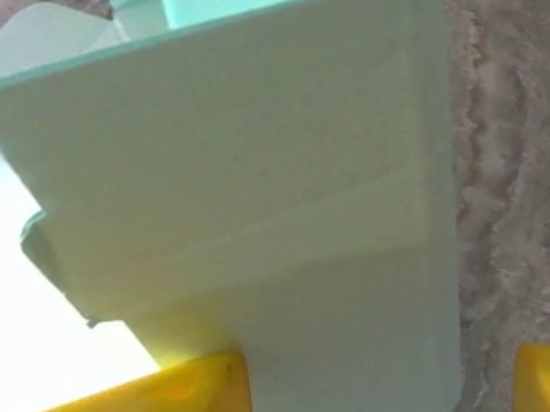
**Estimate how far from the lens point (229,234) is. [cm]**
8.1

**Please report the distance between the lens and the folded panel located at (248,174). [cm]**
7.5

**Check whether the distance from the camera to point (110,271) is below 4 cm.**
No.

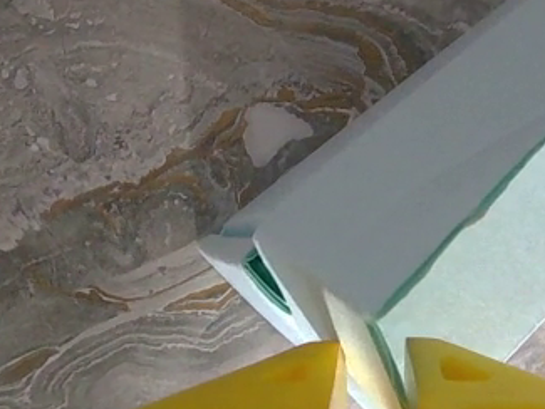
**Estimate how far from the lens the box located at (542,79) is. [cm]**
9.8

**Please report the distance between the lens and point (203,232). [cm]**
20.3

**Check whether the distance from the camera to point (304,104) is below 40 cm.**
Yes.

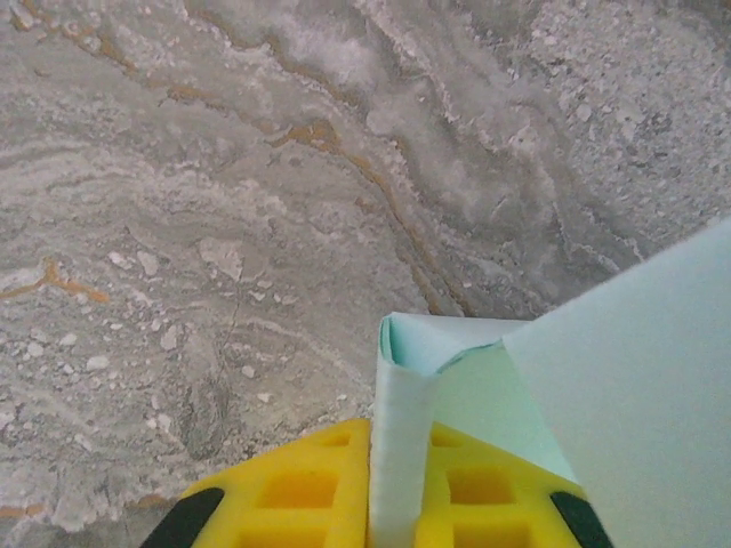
**Estimate how far from the lens point (206,75) is. [cm]**
9.6

**Please report the distance between the lens and point (392,191). [cm]**
10.3

**Check whether the distance from the camera to point (107,408) is below 20 cm.**
Yes.

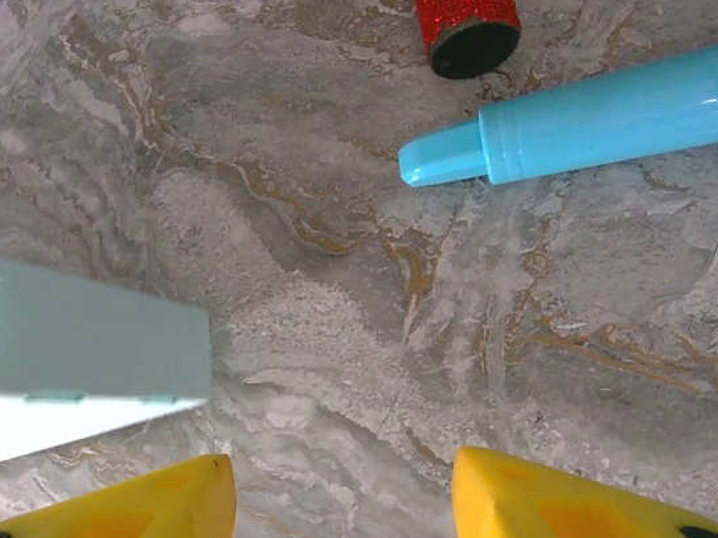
**Estimate how far from the lens point (165,506) is. [cm]**
6.9

**Please report the distance between the lens and the red glittering cylinder located at (466,9). [cm]**
20.8

**Check whether the distance from the camera to the light blue cylinder located at (614,122) is below 14 cm.**
No.

